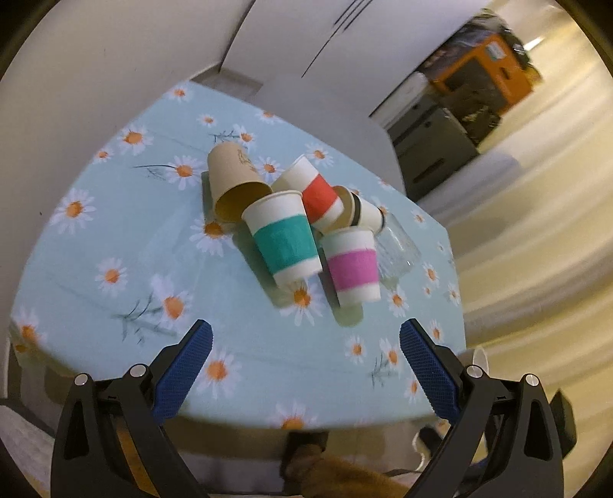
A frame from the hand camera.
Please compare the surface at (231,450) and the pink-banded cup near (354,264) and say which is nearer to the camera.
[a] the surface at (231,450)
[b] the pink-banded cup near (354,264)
[b]
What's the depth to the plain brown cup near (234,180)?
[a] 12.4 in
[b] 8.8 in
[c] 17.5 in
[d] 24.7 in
[b]
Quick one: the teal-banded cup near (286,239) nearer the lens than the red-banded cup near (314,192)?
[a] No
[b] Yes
[b]
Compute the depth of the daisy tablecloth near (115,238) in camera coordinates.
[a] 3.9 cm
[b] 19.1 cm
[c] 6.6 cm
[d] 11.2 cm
[b]
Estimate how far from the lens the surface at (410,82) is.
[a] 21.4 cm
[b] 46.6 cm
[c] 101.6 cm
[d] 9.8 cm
[c]
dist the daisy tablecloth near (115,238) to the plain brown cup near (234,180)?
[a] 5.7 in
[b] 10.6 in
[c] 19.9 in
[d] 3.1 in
[a]
